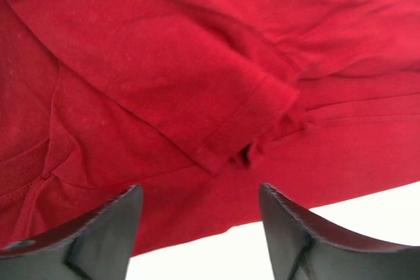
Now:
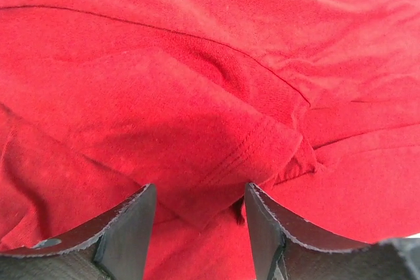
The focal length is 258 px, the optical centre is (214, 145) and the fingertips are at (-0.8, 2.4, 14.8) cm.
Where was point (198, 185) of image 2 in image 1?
[213, 133]
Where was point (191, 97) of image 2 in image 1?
[212, 55]
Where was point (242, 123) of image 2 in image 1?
[252, 77]
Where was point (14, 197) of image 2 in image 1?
[62, 137]
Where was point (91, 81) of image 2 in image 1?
[133, 38]
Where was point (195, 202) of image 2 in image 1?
[209, 149]
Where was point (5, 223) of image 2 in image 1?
[55, 159]
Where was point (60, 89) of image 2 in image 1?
[105, 45]
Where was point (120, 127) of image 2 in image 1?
[153, 80]
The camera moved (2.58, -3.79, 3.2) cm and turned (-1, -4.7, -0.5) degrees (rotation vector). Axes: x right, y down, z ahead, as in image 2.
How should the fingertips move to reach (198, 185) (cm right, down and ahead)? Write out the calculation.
Match in image 1: (213, 133)
Lens distortion: small
Without the rotation = (213, 133) rotated by (1, 4.7, 0.5) degrees = (234, 129)
Disparity in y = 129 − 185 = -56 px
Pixels from centre = 129 − 145 = -16 px
Depth = (focal length × move down − pixels from centre × move ahead) ÷ disparity = (258 × (-3.79) − (-16) × 3.2) ÷ (-56) = (-977.82 − (-51.2)) ÷ (-56) = -926.62 ÷ (-56) = 16.5 cm
Right of the camera = (x − centre x) × depth ÷ focal length = (198 − 214) × 16.5 ÷ 258 = -1.0 cm
Down from the camera = (y − centre y) × depth ÷ focal length = (185 − 145) × 16.5 ÷ 258 = 2.6 cm
Offset = (right, down, depth) − fingertips = (-1.0, 2.6, 16.5) − (-0.8, 2.4, 14.8) = (-0.2, 0.2, 1.7) cm
Would the fingertips close on that exact spot? maybe
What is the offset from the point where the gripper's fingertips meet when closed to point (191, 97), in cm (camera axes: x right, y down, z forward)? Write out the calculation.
Match in image 1: (212, 55)
Lens distortion: small
Without the rotation = (212, 55) rotated by (1, 4.7, 0.5) degrees = (234, 50)
Disparity in y = 50 − 97 = -47 px
Pixels from centre = 50 − 145 = -95 px
Depth = (focal length × move down − pixels from centre × move ahead) ÷ disparity = (258 × (-3.79) − (-95) × 3.2) ÷ (-47) = (-977.82 − (-304)) ÷ (-47) = -673.82 ÷ (-47) = 14.3 cm
Right of the camera = (x − centre x) × depth ÷ focal length = (191 − 214) × 14.3 ÷ 258 = -1.3 cm
Down from the camera = (y − centre y) × depth ÷ focal length = (97 − 145) × 14.3 ÷ 258 = -2.7 cm
Offset = (right, down, depth) − fingertips = (-1.3, -2.7, 14.3) − (-0.8, 2.4, 14.8) = (-0.5, -5.1, -0.5) cm
Would the fingertips close on that exact spot? no
